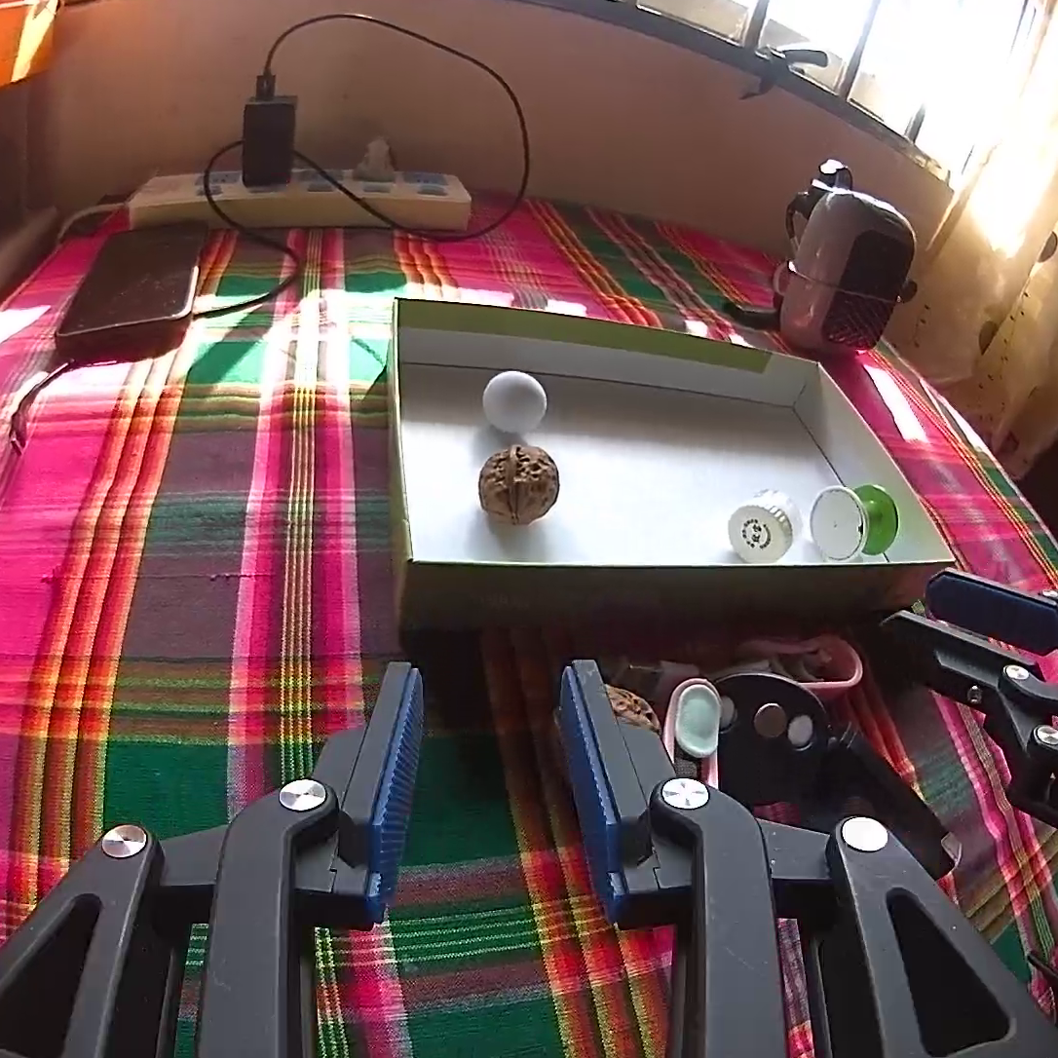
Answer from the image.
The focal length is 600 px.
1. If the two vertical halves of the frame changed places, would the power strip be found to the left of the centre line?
No.
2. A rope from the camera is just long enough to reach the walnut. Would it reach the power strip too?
No.
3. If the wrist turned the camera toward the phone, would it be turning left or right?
Left.
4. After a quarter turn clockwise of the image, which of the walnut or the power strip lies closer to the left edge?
The walnut.
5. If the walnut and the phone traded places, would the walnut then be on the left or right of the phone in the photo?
Left.
